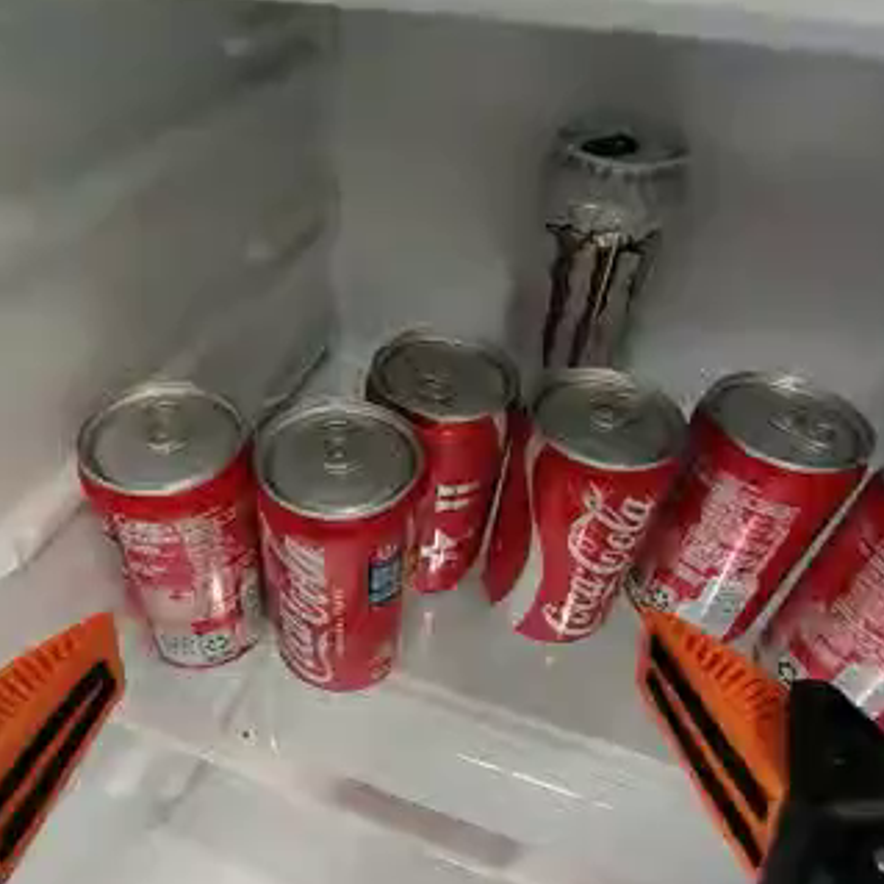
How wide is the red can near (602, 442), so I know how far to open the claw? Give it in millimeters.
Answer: Roughly 51 millimeters.
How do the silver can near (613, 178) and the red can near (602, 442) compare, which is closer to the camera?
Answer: Pretty sure it's the red can.
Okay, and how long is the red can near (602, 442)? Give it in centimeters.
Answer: Roughly 10.5 centimeters at its longest.
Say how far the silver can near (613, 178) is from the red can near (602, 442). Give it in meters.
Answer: That's roughly 0.118 meters.
